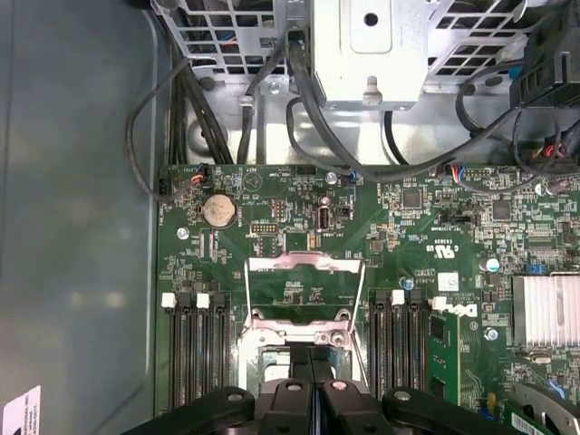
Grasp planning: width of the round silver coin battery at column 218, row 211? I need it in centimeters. around 2 cm
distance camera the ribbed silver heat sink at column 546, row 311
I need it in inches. around 9 in
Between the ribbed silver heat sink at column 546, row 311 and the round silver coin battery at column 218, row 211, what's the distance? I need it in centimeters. around 21 cm
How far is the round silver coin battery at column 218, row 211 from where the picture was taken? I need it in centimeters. around 22 cm
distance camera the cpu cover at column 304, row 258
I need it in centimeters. around 23 cm
